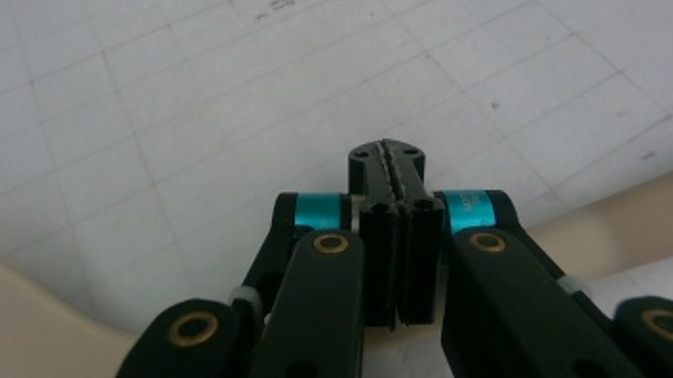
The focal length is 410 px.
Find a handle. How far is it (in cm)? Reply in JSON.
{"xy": [639, 200], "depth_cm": 9.5}
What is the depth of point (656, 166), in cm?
11.5
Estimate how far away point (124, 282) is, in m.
0.10
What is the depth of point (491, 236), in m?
0.07
